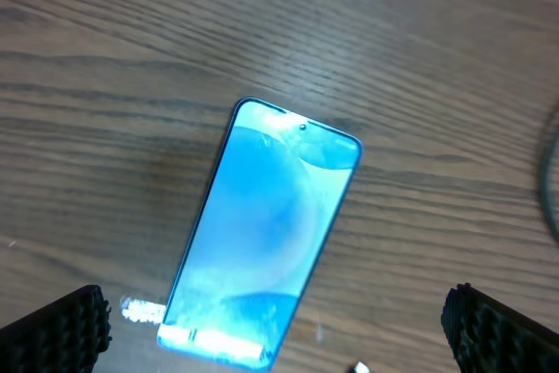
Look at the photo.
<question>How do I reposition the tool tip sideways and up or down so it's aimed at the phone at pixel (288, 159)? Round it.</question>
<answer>1 centimeter right, 0 centimeters up</answer>
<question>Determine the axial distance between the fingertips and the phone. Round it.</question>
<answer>10 centimeters</answer>
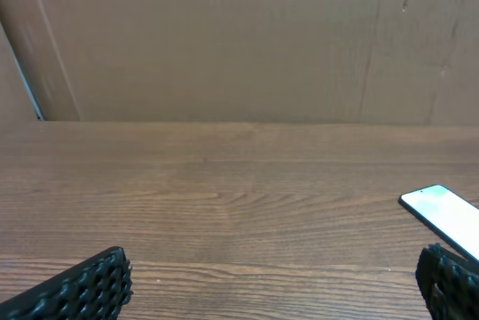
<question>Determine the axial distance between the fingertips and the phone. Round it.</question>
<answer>19 centimeters</answer>
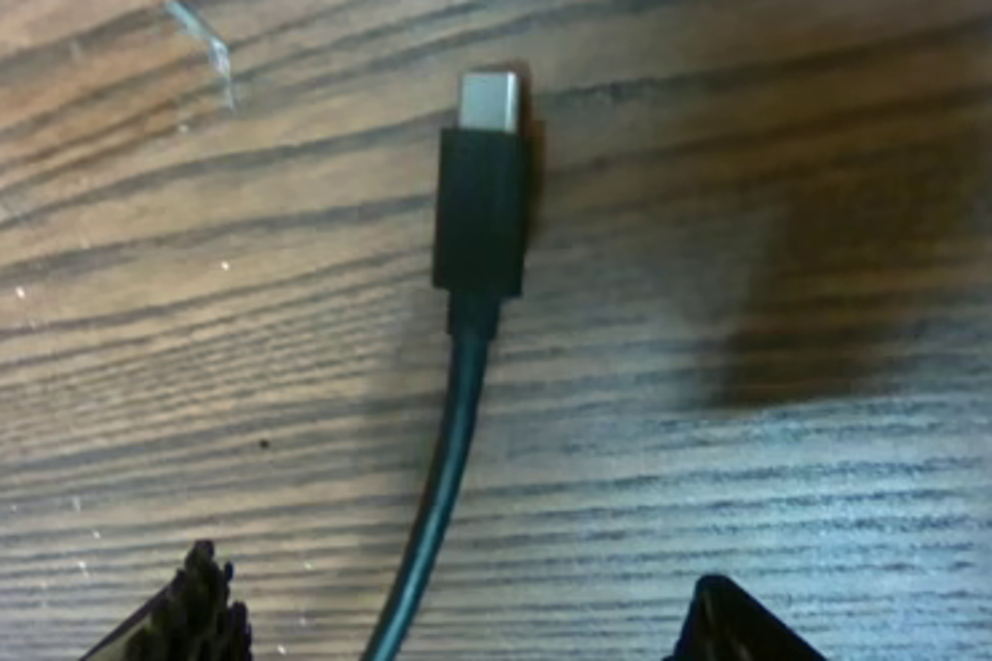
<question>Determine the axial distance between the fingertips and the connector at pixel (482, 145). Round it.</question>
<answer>3 centimeters</answer>
